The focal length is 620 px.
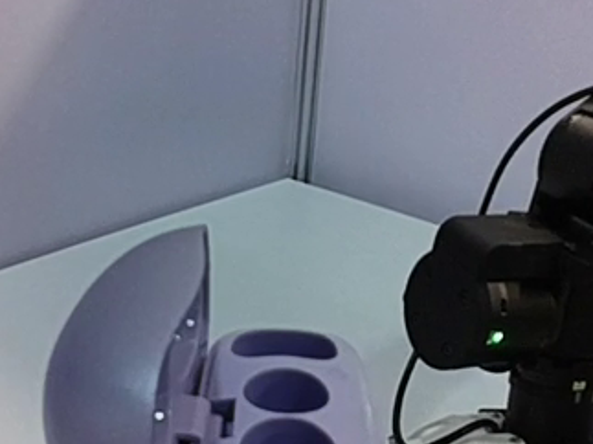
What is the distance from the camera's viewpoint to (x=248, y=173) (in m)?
1.02

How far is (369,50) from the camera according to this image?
99.0 cm

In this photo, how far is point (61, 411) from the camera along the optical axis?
77 millimetres

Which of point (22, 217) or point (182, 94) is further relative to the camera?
point (182, 94)

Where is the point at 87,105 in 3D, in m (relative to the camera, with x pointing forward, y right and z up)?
(0.722, -0.253, 0.142)

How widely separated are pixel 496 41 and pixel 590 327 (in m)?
0.66

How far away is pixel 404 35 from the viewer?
946mm

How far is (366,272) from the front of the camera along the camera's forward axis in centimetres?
75.1

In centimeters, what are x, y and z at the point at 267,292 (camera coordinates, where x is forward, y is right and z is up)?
(68.6, -3.2, -7.8)

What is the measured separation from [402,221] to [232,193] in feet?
0.90

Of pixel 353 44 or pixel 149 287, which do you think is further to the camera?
pixel 353 44

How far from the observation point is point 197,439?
8.0 centimetres

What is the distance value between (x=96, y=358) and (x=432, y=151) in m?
0.93

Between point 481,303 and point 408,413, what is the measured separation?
268 millimetres

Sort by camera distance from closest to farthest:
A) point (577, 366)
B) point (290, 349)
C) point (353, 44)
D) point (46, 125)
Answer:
point (290, 349), point (577, 366), point (46, 125), point (353, 44)

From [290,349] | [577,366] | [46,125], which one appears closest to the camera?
[290,349]

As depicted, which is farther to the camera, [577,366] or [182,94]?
[182,94]

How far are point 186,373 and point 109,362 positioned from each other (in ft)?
0.05

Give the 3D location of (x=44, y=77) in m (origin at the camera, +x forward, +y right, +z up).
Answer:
(0.661, -0.286, 0.165)

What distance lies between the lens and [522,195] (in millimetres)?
894

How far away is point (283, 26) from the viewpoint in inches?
38.62

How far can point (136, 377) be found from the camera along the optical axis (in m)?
0.08

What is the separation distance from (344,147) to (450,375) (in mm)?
580
